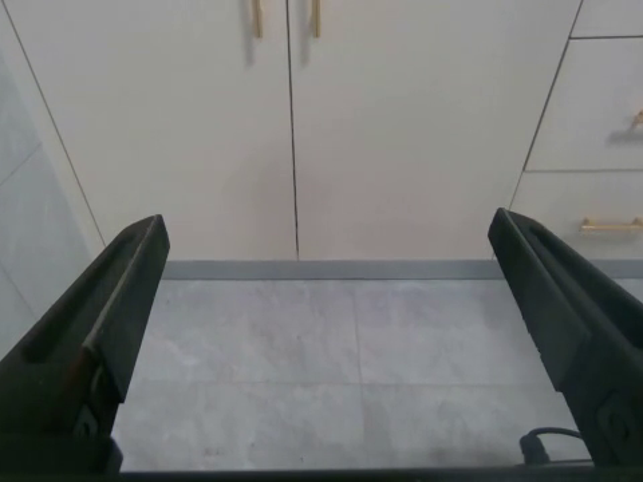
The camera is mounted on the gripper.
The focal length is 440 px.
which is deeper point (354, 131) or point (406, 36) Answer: point (354, 131)
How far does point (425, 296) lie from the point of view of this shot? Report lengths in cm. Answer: around 103.6 centimeters
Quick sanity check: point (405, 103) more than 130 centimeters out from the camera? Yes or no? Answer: no
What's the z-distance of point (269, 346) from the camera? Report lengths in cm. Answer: around 91.8 centimeters
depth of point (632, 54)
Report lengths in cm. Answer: around 70.5 centimeters
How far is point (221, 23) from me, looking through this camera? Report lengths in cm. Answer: around 63.7 centimeters
